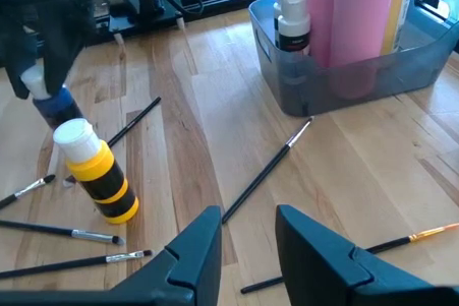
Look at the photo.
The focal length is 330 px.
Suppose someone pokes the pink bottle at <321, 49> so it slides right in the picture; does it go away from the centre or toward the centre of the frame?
away from the centre

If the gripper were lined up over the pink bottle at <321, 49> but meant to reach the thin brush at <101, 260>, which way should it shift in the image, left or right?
left

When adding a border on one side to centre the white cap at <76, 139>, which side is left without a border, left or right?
right

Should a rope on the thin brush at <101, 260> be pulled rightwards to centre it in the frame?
yes

